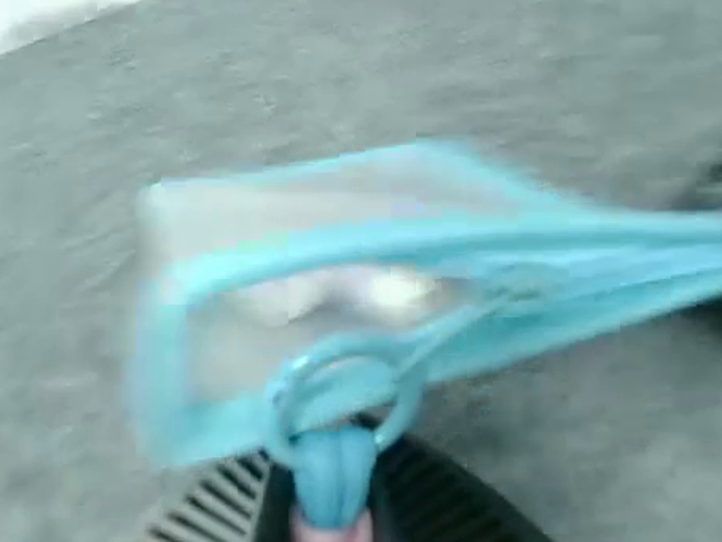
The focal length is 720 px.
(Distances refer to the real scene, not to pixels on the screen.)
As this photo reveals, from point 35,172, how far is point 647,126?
27.4 cm

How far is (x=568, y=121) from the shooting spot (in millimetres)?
308

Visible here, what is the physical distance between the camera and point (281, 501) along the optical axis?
0.108 meters

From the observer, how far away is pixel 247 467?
11.0 centimetres

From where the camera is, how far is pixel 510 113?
1.041 feet

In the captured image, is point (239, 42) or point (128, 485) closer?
point (128, 485)

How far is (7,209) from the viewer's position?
329mm

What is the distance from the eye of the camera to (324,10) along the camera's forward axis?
1.293 ft

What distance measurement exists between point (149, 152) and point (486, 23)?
17.6cm

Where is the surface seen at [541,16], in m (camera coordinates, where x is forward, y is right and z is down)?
(0.358, 0.089, -0.125)

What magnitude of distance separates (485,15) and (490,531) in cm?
32.3

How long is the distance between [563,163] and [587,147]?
13mm

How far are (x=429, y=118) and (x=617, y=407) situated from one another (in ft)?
0.516

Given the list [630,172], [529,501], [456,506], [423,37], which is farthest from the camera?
[423,37]

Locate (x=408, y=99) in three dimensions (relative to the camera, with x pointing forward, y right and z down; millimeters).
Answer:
(336, 22, -79)

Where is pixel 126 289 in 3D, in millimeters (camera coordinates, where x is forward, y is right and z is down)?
(288, -92, 7)

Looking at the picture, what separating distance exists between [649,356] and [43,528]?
0.203 m

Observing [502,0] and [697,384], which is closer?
[697,384]

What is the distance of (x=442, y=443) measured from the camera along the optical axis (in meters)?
0.229

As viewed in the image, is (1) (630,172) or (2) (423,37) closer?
(1) (630,172)

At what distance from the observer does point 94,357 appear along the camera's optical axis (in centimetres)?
26.9

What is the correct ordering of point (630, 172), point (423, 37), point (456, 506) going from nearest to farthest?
point (456, 506) < point (630, 172) < point (423, 37)

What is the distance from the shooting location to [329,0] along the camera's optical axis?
1.313 feet
